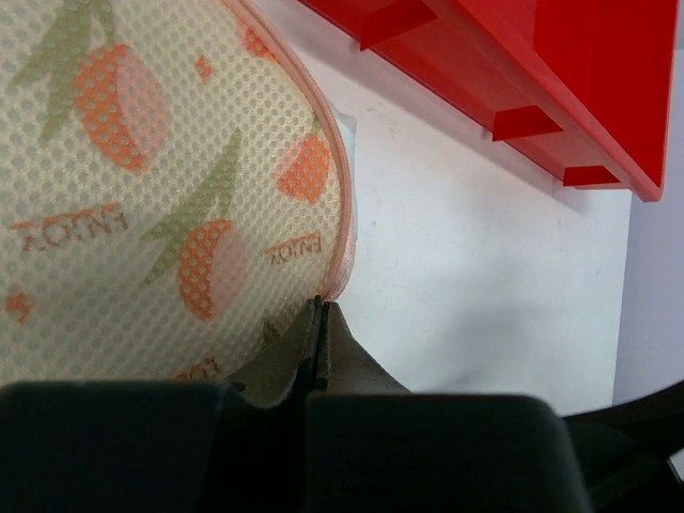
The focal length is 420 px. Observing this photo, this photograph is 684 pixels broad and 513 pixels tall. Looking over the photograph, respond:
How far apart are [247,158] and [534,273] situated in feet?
1.15

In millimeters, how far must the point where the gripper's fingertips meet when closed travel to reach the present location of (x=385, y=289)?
116

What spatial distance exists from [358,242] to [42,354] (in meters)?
0.17

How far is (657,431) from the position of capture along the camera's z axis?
0.612ft

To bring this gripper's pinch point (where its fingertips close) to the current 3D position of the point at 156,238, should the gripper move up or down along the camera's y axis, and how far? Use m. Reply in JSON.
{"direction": "up", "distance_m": 0.024}

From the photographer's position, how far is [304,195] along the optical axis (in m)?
0.15

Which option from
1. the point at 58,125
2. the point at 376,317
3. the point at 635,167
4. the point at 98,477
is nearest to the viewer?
the point at 98,477

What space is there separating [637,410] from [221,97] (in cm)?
22.8

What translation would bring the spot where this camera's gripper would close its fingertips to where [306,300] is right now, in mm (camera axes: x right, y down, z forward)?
(-6, -3, 2)

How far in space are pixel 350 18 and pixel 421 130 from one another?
0.296ft

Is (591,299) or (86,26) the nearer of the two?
(86,26)

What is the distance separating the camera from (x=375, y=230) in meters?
0.25

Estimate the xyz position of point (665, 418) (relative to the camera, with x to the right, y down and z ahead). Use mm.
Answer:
(148, 72, 188)

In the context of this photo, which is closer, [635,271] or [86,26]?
[86,26]

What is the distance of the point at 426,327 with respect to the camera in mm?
291

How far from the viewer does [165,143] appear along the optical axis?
0.401ft

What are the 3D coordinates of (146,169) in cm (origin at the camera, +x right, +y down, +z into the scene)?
(-5.6, -2.6, 11.9)

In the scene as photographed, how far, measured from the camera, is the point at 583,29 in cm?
43.7

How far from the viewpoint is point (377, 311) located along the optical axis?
0.26 m

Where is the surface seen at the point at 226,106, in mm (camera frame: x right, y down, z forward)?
(-36, -48, 132)

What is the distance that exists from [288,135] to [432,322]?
0.636 ft

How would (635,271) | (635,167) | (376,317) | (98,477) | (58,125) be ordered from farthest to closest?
(635,271)
(635,167)
(376,317)
(58,125)
(98,477)

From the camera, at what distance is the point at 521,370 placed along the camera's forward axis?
39.7 cm

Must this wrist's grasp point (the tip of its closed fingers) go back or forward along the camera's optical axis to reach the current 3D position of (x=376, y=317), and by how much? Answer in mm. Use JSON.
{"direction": "forward", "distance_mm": 107}

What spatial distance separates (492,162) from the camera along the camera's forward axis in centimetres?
33.9

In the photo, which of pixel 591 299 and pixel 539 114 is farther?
pixel 591 299

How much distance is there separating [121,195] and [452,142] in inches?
9.51
